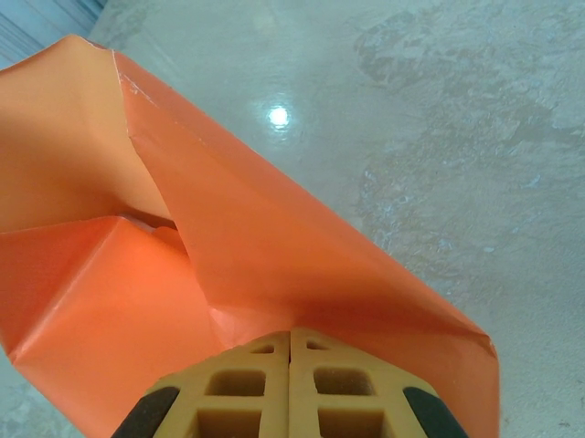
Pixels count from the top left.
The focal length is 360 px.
The range from the camera to point (357, 124) is 29.5 centimeters.
distance from point (276, 232) to point (357, 124) is roughly 23.9 centimeters
The distance between the lens and point (108, 344) is 11.2 centimeters.
Measured from the camera, point (420, 253) is 23.8 centimeters away.
From the lens, point (379, 18) is about 32.8 centimeters away.
In camera coordinates, point (16, 379) has a depth of 34.4 centimeters.
The range from the camera to point (276, 232) is 7.8 centimeters.
Taking depth into account, point (379, 18) and point (405, 261) are 22.9 centimeters apart.
